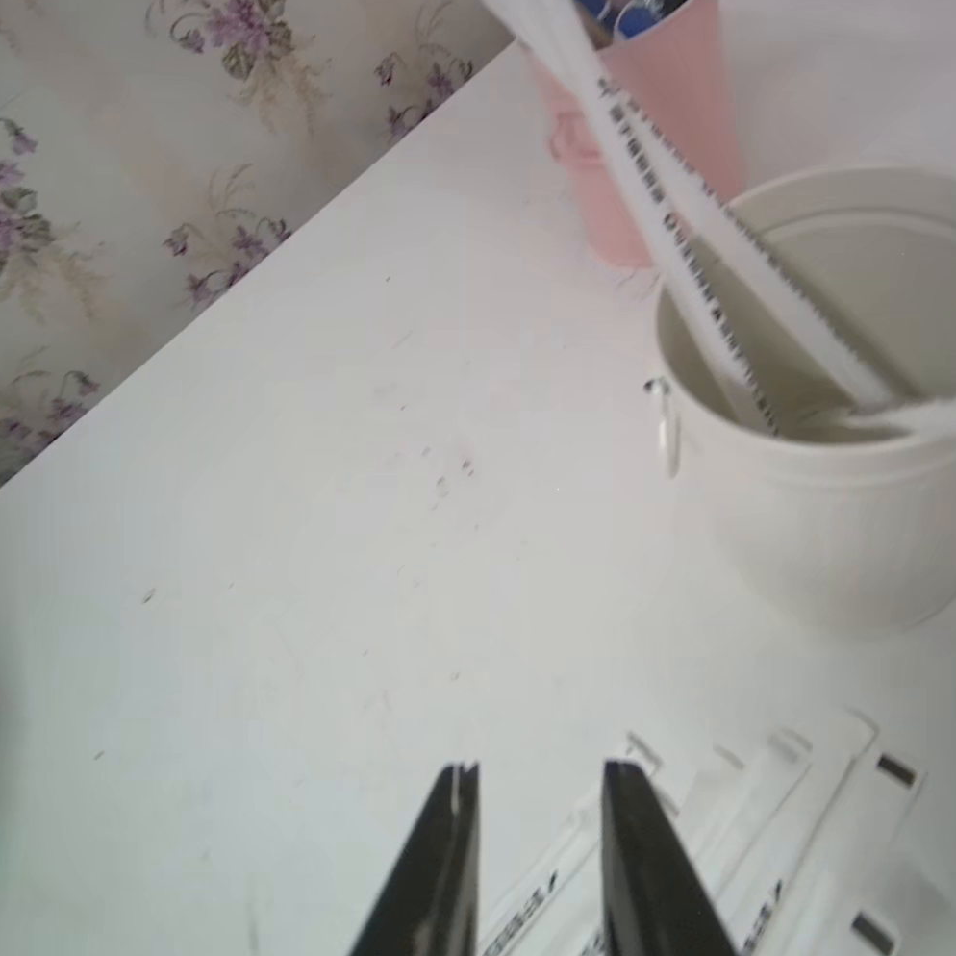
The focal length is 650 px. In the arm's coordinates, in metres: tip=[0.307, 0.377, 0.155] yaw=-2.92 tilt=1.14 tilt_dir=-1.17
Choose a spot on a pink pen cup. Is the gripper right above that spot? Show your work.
Pink pen cup: at (656, 86)
Where the gripper would land: (692, 882)
Error right in the picture: about 0.037 m (measured parallel to the ground, though from here the point appears left of the landing spot)
Error up in the picture: about 0.263 m
Picture right, in the arm's axes = (cos(yaw), sin(yaw)) = (cos(-2.92), sin(-2.92)) = (-0.976, -0.220)
Picture up, in the arm's axes = (-sin(yaw), cos(yaw)) = (0.220, -0.976)
Move = error right * picture right + error up * picture up = 0.037 * (-0.976, -0.220) + 0.263 * (0.220, -0.976) = (0.022, -0.265) m
Target = tip + move = (0.307, 0.377) + (0.022, -0.265) = (0.329, 0.112) m
Distance to move = sqrt(0.022^2 + (-0.265)^2) = 0.266 m
Lined up (within 0.02 m)? 0.266 >= 0.02, so no
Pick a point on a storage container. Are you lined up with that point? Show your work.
Storage container: at (866, 494)
Where the gripper would land: (692, 882)
Error right in the picture: about 0.065 m
Error up in the picture: about 0.064 m
Picture right, in the arm's axes = (cos(yaw), sin(yaw)) = (cos(-2.92), sin(-2.92)) = (-0.976, -0.220)
Picture up, in the arm's axes = (-sin(yaw), cos(yaw)) = (0.220, -0.976)
Move = error right * picture right + error up * picture up = 0.065 * (-0.976, -0.220) + 0.064 * (0.220, -0.976) = (-0.049, -0.077) m
Target = tip + move = (0.307, 0.377) + (-0.049, -0.077) = (0.258, 0.300) m
Distance to move = sqrt((-0.049)^2 + (-0.077)^2) = 0.091 m
Lined up (within 0.02 m)? 0.091 >= 0.02, so no
